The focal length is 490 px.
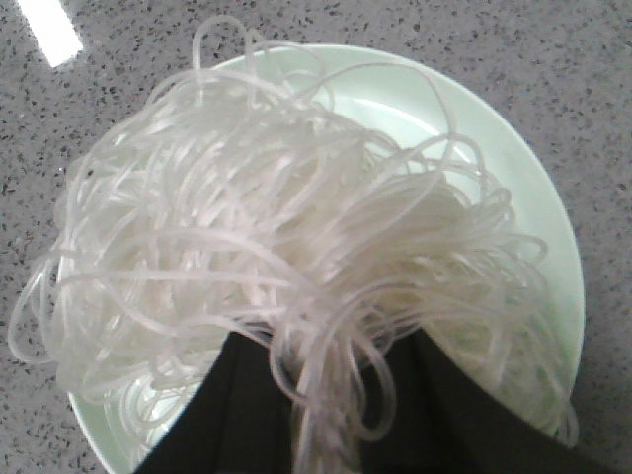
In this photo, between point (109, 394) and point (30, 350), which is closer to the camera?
point (109, 394)

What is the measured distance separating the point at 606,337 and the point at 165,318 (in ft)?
0.51

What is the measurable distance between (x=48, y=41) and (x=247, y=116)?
139 mm

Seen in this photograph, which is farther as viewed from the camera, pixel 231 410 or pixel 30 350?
pixel 30 350

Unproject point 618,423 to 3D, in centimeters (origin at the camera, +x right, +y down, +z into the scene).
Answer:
(10.8, 7.0, 17.3)

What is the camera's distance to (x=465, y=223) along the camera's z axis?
135mm

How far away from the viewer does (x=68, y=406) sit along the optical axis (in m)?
0.19

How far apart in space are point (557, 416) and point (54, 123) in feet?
0.73

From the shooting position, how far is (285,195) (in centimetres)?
12.0

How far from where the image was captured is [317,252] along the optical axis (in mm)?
109

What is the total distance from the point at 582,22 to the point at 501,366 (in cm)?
15.7

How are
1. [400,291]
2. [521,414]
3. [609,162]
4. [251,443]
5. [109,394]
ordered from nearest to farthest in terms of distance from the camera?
1. [251,443]
2. [400,291]
3. [521,414]
4. [109,394]
5. [609,162]

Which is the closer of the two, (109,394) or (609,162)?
(109,394)

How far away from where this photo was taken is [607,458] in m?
0.17

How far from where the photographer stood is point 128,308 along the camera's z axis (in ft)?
0.41

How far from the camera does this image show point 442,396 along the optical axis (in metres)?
0.08

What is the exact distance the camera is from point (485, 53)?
0.21 meters

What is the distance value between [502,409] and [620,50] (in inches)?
7.44

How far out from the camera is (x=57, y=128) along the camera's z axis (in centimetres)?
21.0

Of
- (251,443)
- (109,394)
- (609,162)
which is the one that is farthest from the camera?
(609,162)

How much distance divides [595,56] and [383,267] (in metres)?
0.15

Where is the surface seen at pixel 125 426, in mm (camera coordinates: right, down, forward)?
(-66, 70, 172)

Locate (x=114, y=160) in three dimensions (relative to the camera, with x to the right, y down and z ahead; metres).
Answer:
(-0.060, -0.020, 0.147)
